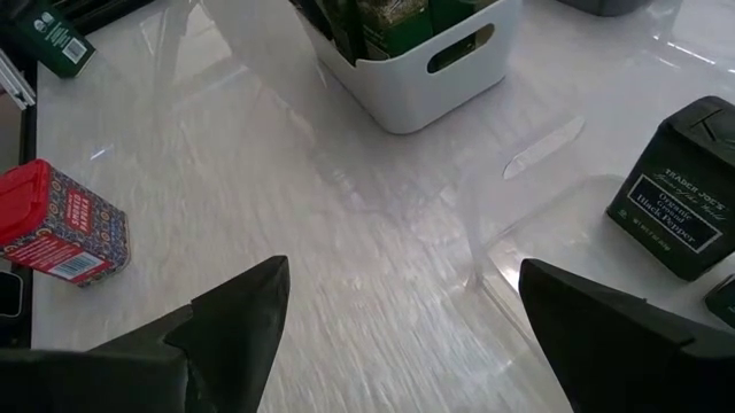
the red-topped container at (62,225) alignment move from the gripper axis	0.227 meters left and 0.047 meters down
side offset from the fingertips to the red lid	0.255 meters left
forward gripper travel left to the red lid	0.153 meters
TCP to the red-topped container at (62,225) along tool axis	0.141 meters
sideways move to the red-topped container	0.227 meters left
